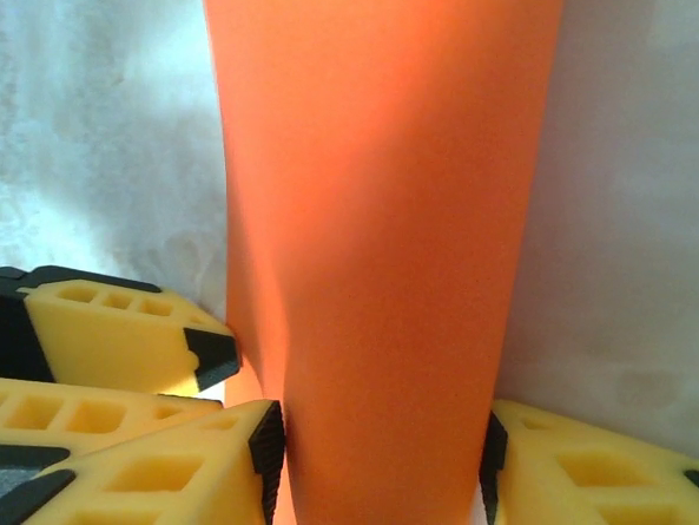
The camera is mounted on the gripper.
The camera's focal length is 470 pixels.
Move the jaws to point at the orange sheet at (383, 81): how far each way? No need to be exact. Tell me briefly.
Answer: Go 0 cm right and 6 cm up.
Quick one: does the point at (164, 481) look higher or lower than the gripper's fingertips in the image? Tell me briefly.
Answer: The point at (164, 481) is lower in the image.
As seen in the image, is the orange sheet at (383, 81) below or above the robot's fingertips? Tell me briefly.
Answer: The orange sheet at (383, 81) appears above the robot's fingertips in the image.
